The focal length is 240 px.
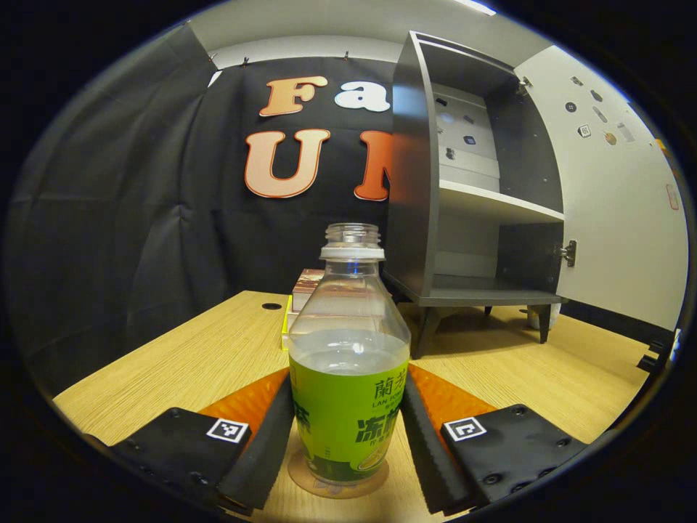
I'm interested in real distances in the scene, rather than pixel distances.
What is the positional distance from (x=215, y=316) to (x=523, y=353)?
741 millimetres

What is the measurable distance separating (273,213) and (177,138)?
1.826ft

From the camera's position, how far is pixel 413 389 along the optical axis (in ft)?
0.34

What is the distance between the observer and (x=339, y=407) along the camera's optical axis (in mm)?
88

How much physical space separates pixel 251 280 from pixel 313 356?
0.80 metres

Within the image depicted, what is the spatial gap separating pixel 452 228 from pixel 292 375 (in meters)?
0.61

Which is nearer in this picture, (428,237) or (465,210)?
(428,237)

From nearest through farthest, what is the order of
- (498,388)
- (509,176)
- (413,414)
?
(413,414) → (498,388) → (509,176)

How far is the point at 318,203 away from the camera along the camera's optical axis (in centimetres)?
76.1

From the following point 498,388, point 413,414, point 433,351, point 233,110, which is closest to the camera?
point 413,414

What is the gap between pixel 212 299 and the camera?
799 mm

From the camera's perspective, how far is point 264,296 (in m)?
0.74

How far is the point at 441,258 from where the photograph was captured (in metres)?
0.60

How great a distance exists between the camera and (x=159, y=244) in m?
0.59

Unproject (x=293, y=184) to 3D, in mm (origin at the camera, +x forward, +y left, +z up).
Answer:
(748, 189, 302)

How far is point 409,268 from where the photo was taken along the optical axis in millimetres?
422

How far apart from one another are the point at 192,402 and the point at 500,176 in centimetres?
93.2

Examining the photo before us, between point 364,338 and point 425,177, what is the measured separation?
1.116ft

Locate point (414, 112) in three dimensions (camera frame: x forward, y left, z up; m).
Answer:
(0.390, -0.143, 0.368)

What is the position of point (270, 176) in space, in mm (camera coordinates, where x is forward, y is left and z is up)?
(742, 276, 345)

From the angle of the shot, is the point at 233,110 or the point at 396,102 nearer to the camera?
the point at 396,102

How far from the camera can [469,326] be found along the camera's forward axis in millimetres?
542

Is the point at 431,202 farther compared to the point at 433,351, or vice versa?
the point at 433,351
